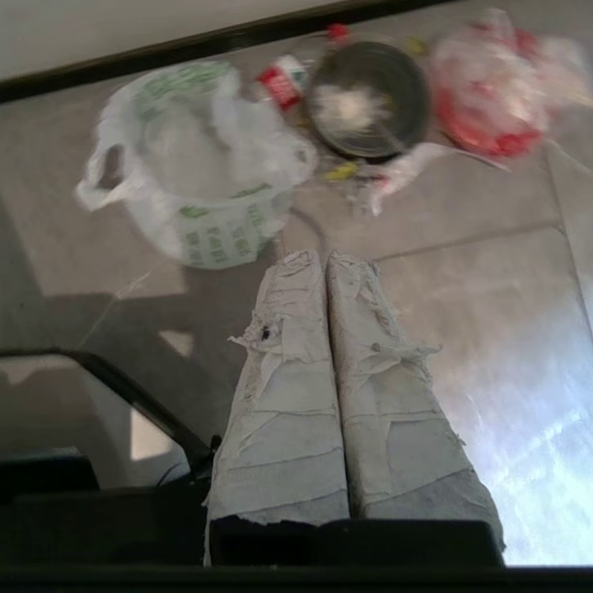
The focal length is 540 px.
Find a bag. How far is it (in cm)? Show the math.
Location: (217, 161)
Edges: (149, 240), (238, 92)
Size in pixels = sqrt((238 - 149)^2 + (240 - 92)^2) = 173 px
Physical size ≈ 21.0 cm
Depth = focal length * physical size / size in pixels = 540 * 21.0 / 173 = 65.5 cm
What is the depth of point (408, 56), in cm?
71.3
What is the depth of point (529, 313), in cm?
76.4
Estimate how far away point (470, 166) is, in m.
0.78
